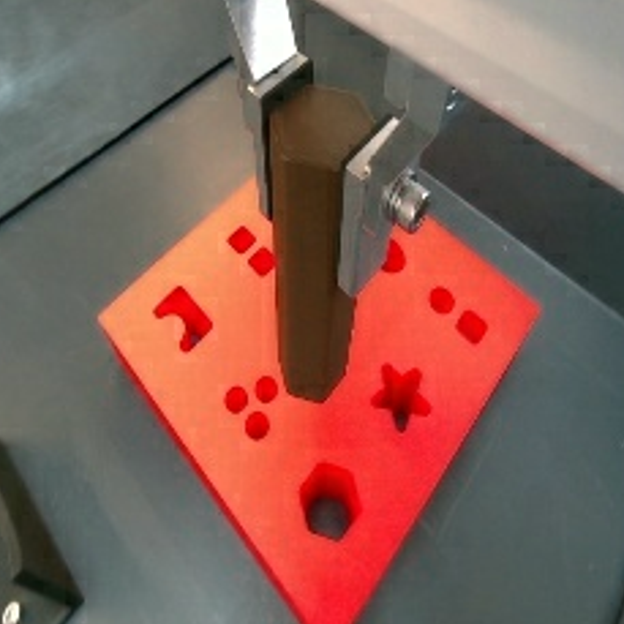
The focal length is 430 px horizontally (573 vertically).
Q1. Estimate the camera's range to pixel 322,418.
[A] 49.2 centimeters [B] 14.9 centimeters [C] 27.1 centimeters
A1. C

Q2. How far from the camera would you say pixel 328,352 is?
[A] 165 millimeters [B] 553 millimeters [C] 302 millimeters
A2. A

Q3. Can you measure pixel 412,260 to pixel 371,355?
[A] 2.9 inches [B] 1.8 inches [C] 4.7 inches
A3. A

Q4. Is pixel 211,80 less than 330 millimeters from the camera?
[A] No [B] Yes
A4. A

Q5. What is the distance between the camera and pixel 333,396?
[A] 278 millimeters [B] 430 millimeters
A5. A

